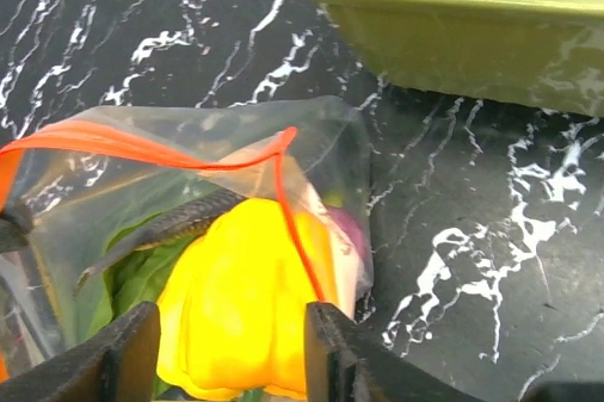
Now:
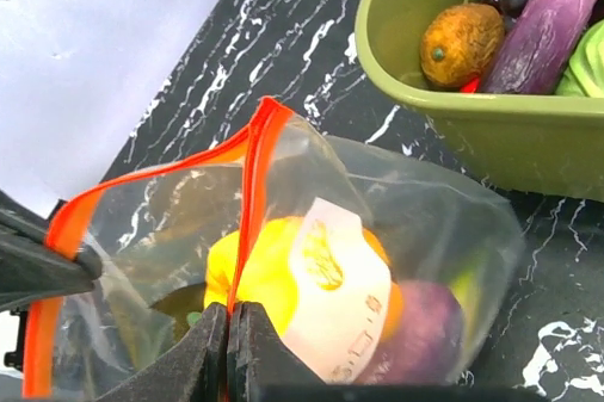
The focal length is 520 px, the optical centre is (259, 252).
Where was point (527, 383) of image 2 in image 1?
[421, 292]
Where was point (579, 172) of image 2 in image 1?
[483, 71]
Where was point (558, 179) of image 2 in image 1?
[456, 76]
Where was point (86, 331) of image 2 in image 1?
moved
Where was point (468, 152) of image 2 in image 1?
[365, 44]
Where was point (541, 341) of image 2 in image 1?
[435, 249]
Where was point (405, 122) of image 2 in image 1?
[296, 6]
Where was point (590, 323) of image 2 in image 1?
[482, 229]
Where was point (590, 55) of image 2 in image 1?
out of view
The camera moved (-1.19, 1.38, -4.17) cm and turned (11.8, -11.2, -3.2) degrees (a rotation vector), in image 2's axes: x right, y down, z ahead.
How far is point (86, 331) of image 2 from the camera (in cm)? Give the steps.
Match in image 1: it moved, so can't triangulate
Estimated depth ~ 22.6 cm
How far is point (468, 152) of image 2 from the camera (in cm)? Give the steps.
Match in image 1: (365, 44)
Lens distortion: small
With the camera's turn undone = (365, 44) rotated by (-11.8, 11.2, 3.2) degrees = (476, 161)
Parallax in y = 161 - 152 = 9 px, too small to triangulate
Estimated depth ~ 33.8 cm
